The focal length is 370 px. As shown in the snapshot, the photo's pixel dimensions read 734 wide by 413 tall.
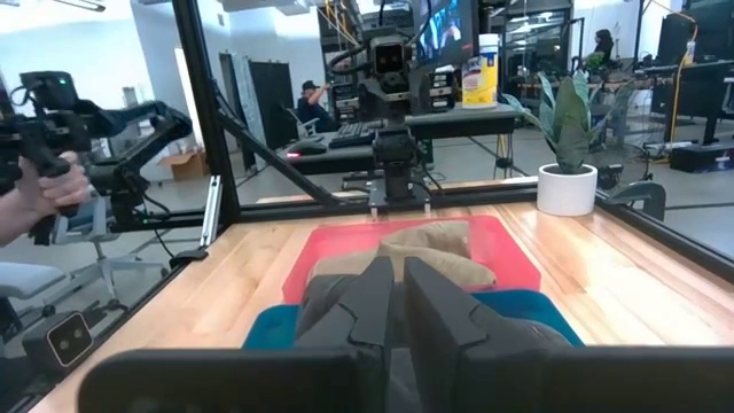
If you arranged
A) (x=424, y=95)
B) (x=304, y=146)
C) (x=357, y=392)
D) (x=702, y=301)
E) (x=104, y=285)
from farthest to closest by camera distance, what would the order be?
(x=104, y=285)
(x=304, y=146)
(x=424, y=95)
(x=702, y=301)
(x=357, y=392)

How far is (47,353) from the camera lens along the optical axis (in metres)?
0.369

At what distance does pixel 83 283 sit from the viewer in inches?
96.78

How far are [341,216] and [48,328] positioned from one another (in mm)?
495

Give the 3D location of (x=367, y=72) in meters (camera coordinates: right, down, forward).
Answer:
(0.005, -0.202, 0.553)

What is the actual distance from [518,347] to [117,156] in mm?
924

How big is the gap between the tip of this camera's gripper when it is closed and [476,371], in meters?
0.052

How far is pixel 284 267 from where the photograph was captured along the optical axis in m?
0.572

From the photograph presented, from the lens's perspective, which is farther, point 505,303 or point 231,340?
point 231,340

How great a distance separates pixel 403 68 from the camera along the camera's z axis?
55.5 cm

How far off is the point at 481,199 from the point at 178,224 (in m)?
0.654

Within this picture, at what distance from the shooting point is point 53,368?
375 millimetres

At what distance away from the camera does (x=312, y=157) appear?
1133 millimetres

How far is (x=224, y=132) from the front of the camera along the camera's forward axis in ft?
2.438

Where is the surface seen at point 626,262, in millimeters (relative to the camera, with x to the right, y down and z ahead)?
(347, 71, 487)

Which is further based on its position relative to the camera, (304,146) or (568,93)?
(304,146)

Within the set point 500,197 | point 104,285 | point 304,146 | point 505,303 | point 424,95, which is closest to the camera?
point 505,303

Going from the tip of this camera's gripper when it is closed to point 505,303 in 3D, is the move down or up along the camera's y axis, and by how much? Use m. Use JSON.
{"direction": "down", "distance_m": 0.068}

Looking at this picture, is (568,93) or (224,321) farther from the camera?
(568,93)

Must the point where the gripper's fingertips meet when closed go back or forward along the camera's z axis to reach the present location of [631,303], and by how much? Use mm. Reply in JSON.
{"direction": "forward", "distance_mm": 298}

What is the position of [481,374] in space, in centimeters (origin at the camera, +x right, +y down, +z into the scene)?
(1.8, 2.6, 5.7)

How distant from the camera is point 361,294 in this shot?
78 mm

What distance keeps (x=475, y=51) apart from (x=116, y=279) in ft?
8.776

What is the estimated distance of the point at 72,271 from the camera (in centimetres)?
246.8

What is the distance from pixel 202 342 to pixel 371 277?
1.310 ft

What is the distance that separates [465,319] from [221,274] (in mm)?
565

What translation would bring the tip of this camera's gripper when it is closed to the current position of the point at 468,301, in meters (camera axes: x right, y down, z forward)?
(0.011, 0.001, -0.033)
